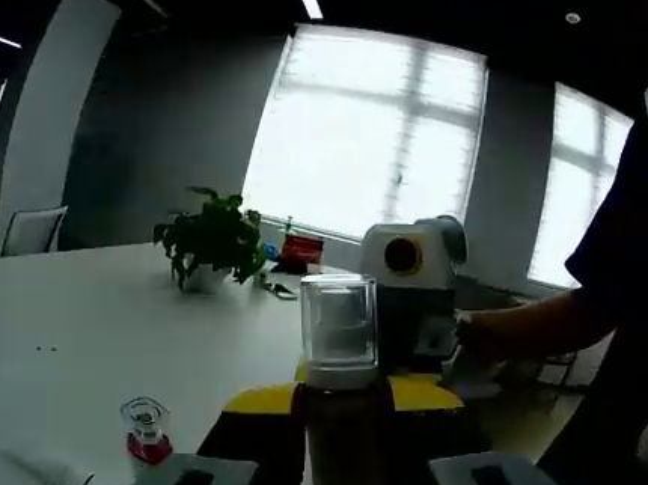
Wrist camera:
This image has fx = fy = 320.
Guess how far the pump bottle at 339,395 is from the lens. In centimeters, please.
10.1 centimeters
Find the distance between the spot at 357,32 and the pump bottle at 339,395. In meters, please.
2.956 meters
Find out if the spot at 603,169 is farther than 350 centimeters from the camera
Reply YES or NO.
NO
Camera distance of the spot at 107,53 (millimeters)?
2744 millimeters
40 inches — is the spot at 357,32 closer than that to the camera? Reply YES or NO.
NO
